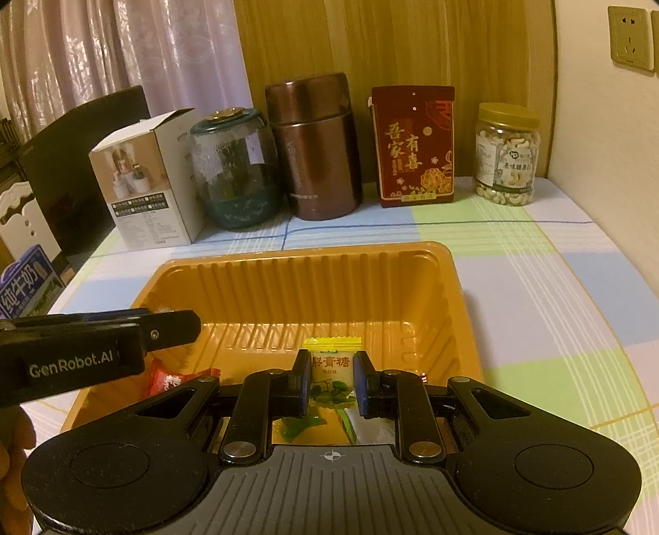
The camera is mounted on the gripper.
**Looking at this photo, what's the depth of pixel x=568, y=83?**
~336 millimeters

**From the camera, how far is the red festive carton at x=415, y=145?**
~375 millimeters

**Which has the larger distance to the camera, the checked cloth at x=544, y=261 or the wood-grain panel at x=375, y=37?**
the wood-grain panel

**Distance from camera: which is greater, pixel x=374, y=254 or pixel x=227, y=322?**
pixel x=227, y=322

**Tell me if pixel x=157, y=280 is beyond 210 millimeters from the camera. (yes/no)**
yes

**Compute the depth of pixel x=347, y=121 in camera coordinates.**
~373 millimeters

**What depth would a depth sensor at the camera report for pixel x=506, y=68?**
~368 millimeters

